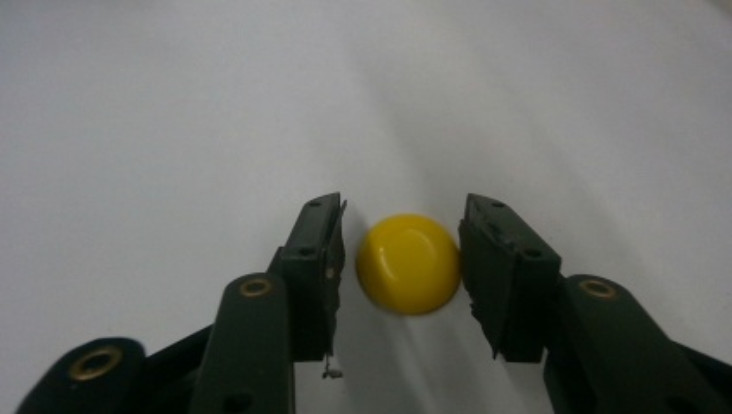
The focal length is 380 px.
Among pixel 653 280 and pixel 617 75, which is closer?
pixel 653 280

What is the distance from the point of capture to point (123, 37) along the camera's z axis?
0.15 metres

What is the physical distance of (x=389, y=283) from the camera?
89 mm

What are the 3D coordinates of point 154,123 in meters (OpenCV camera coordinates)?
(-0.073, -0.029, 0.130)

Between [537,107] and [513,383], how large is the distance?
0.09 meters

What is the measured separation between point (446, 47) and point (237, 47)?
8.1 cm

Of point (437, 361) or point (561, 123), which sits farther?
point (561, 123)

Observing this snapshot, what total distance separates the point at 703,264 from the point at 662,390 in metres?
0.09

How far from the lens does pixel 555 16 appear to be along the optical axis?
0.15 meters

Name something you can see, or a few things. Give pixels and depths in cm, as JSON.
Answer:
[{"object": "small yellow ball", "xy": [408, 263], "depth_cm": 8.9}]

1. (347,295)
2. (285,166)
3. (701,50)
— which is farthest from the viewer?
(701,50)

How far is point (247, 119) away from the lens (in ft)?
0.43

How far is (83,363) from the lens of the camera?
0.05 metres

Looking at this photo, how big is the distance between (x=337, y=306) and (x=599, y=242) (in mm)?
81

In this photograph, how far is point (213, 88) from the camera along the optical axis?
13.6 cm

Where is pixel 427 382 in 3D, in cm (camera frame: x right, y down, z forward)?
(1.6, 4.4, 9.5)

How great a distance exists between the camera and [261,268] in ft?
0.35

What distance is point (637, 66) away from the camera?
141 millimetres
